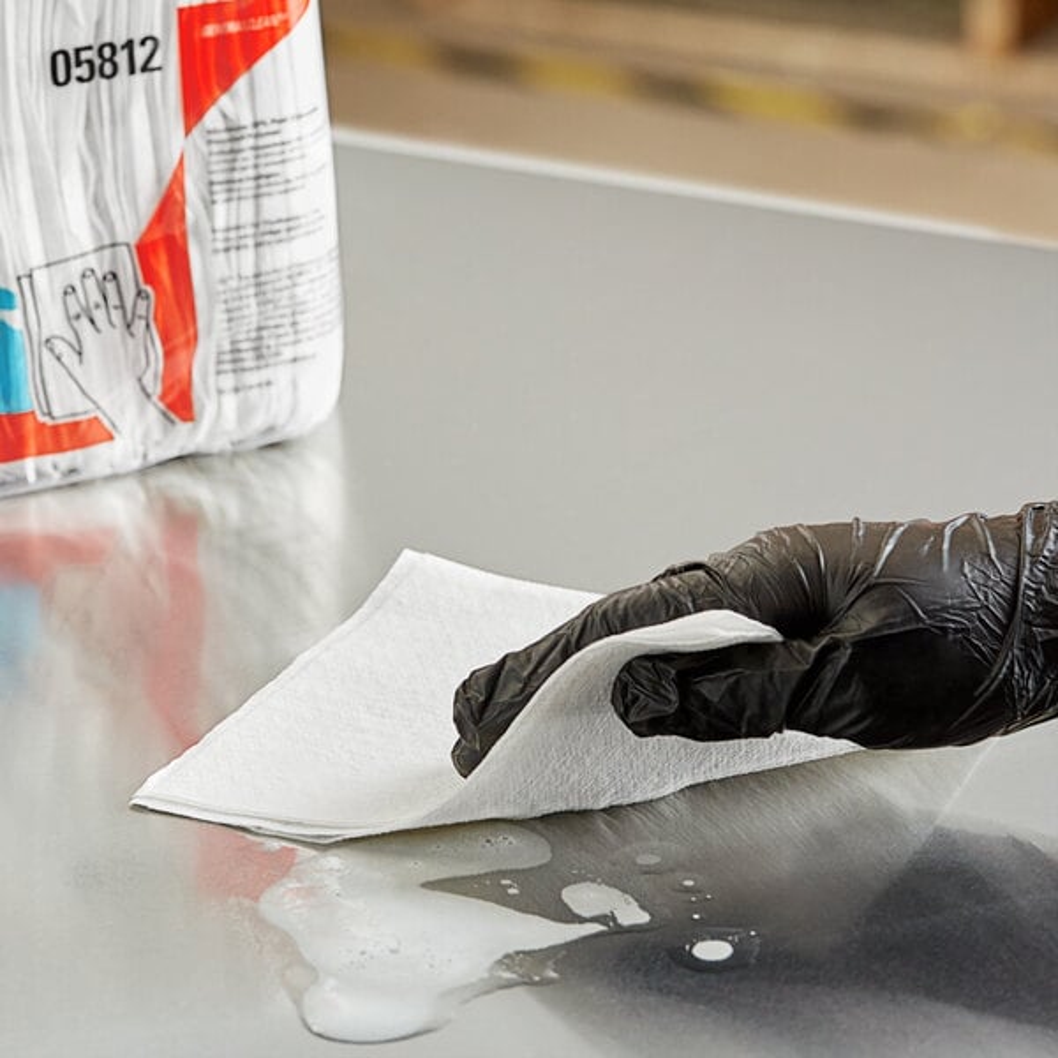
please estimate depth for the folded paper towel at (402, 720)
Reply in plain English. The folded paper towel at (402, 720) sits about 101.5 cm away.
